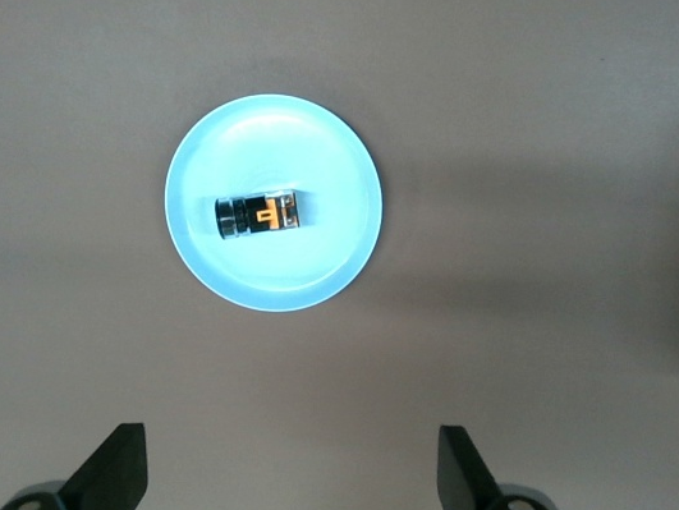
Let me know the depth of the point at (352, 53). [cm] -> Estimated at 40.6 cm.
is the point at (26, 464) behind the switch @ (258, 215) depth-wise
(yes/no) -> yes
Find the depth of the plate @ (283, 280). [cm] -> Maybe 45.3 cm.
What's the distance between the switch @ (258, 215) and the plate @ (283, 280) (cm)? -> Looks like 7.7 cm.
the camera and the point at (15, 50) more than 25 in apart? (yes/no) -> no
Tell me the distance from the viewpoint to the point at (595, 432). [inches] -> About 19.2 in from the camera.
